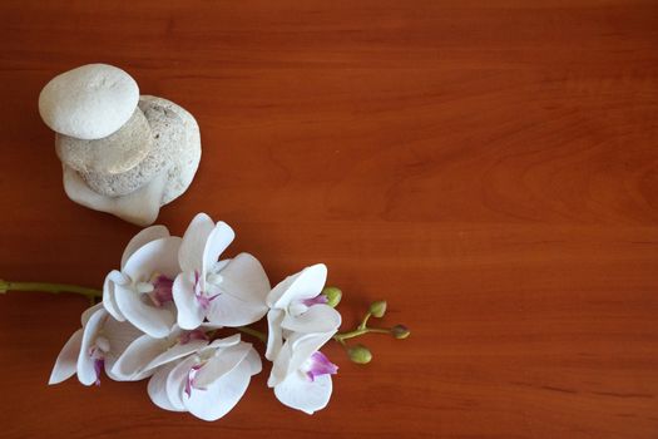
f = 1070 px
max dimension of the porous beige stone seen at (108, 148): 6.2 cm
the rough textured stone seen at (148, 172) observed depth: 73.5 cm
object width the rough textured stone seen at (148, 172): 9.3 cm
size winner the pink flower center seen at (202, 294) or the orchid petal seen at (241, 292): the orchid petal
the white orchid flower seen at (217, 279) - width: 7.7 cm
